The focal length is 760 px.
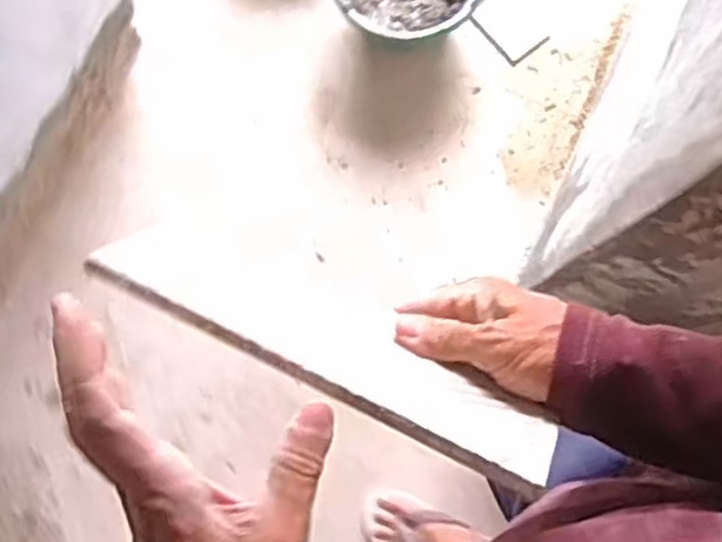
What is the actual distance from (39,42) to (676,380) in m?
1.023

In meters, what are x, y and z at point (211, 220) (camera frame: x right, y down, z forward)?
(-0.268, -0.095, 1.354)

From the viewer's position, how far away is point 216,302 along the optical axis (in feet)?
4.296

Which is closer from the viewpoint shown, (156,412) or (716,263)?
(716,263)

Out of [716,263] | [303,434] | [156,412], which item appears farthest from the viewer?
[156,412]

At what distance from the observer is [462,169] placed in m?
1.369

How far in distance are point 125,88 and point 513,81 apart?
736 millimetres

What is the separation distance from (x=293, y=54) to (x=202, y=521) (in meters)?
1.207

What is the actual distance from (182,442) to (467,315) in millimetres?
1038

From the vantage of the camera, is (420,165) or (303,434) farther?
(420,165)

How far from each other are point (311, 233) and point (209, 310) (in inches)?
8.63

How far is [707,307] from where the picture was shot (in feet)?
2.360

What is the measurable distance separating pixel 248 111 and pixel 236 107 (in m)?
0.024

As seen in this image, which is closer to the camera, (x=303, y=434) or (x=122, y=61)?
(x=303, y=434)

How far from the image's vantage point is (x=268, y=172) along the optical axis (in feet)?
4.533

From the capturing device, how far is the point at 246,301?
1.341m

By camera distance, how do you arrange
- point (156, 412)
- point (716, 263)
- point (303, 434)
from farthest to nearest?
point (156, 412), point (716, 263), point (303, 434)

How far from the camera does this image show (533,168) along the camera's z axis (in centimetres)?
136.6

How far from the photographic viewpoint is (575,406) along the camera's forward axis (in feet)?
1.319

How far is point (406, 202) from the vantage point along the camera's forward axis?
1.371 metres

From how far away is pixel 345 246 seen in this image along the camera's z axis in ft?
4.469

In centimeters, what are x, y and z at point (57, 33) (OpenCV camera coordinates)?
(-46.3, -36.2, 111.1)

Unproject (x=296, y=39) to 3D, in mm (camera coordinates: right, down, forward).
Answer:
(-125, -451, 1416)
